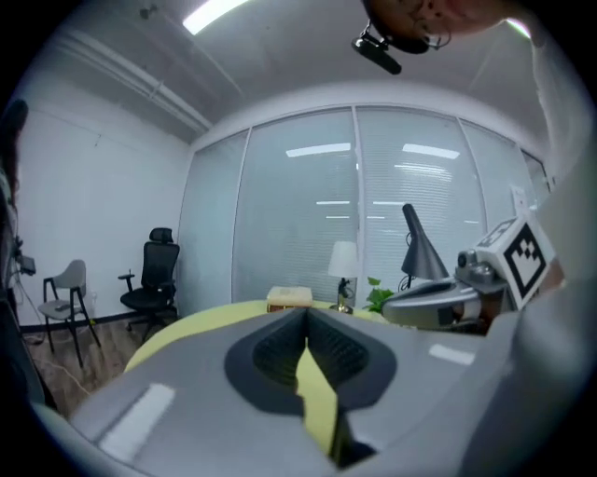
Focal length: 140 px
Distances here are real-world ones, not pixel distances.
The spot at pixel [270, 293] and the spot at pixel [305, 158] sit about 106.4 cm from each other.
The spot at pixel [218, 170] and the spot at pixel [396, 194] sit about 181.1 cm from each other.
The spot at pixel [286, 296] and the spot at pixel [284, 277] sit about 39.4 cm from each other.
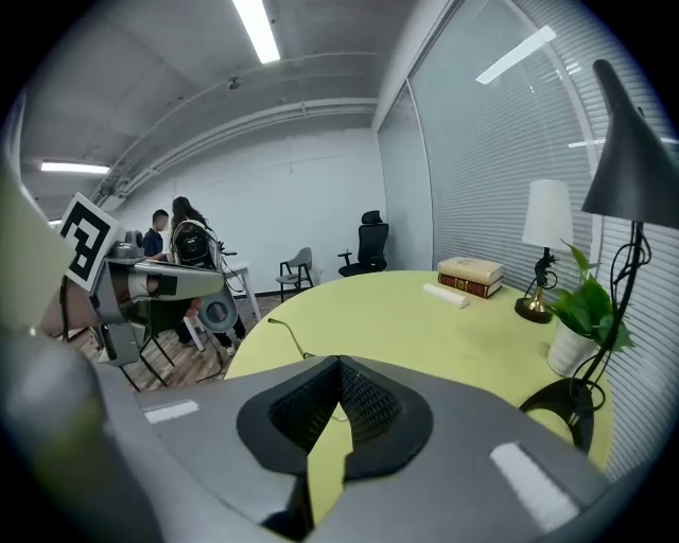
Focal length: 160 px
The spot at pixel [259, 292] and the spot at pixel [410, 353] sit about 290.3 cm from each other.
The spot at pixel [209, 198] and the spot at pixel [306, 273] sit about 228.2 cm from each other.
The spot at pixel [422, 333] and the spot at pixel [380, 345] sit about 11.2 cm from each other.
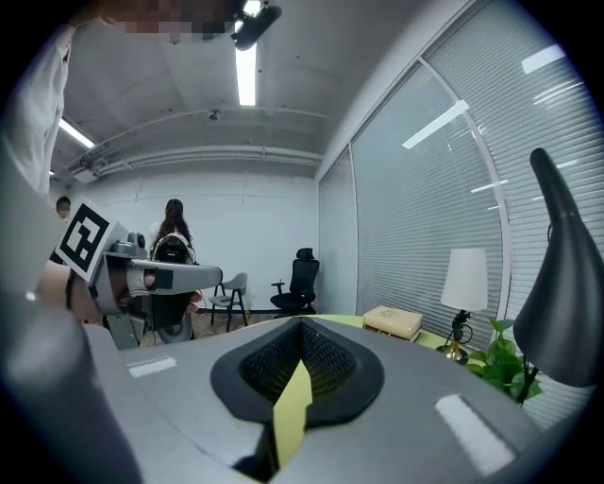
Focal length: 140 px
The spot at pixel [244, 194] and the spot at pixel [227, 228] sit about 69.9 cm from each other.
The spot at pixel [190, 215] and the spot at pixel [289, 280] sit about 219.2 cm from each other.
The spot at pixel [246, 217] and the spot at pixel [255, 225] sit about 21.0 cm from each other.
